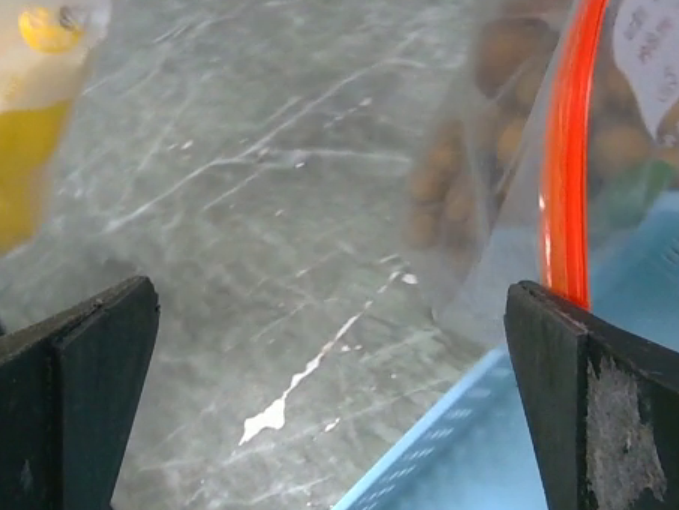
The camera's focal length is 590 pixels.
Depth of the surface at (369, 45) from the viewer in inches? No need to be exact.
Relative to the camera, the surface at (369, 45) sits at a depth of 16 in.
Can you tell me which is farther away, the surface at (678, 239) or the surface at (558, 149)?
For the surface at (678, 239) versus the surface at (558, 149), the deeper object is the surface at (678, 239).
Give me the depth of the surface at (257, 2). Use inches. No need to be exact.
The image puts the surface at (257, 2) at a depth of 18 in.
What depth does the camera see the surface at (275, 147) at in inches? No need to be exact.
The surface at (275, 147) sits 17 in from the camera.
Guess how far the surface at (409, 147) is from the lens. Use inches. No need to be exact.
Judging by eye, the surface at (409, 147) is 15 in from the camera.
